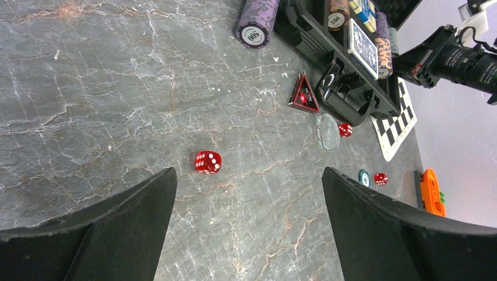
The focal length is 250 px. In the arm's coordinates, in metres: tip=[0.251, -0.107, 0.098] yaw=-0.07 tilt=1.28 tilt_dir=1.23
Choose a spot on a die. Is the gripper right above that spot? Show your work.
Die: pixel (208, 162)
Going straight down, the gripper lands at: (178, 187)
Error right in the picture ≈ 0.018 m
Error up in the picture ≈ 0.021 m
Picture right, in the arm's axes = (cos(yaw), sin(yaw)) = (cos(-0.07), sin(-0.07)) = (0.998, -0.070)
Picture up, in the arm's axes = (-sin(yaw), cos(yaw)) = (0.070, 0.998)
Move = error right × picture right + error up × picture up = 0.018 × (0.998, -0.070) + 0.021 × (0.070, 0.998) = (0.019, 0.020) m
Target = tip + move = (0.251, -0.107) + (0.019, 0.020) = (0.270, -0.087) m
Length of the move = √(0.019² + 0.020²) = 0.028 m
Lined up (within 0.02 m)? 0.028 ≥ 0.02, so no
